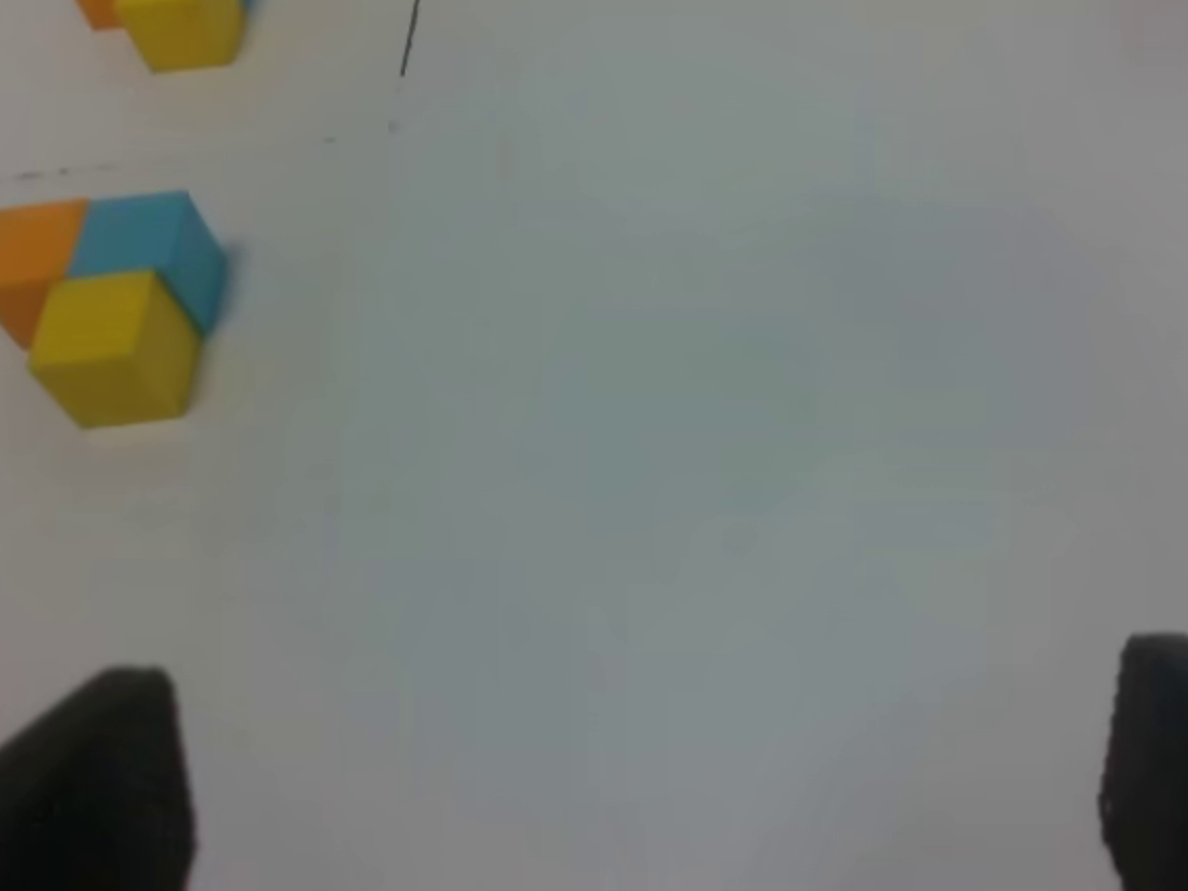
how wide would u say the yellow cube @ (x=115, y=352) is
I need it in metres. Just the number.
0.058
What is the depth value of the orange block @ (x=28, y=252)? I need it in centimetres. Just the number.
46.4
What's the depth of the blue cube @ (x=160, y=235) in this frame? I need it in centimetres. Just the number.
45.3
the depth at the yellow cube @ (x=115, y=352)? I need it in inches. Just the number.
16.6
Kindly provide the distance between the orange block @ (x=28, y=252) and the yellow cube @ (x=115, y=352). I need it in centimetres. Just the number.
7.4
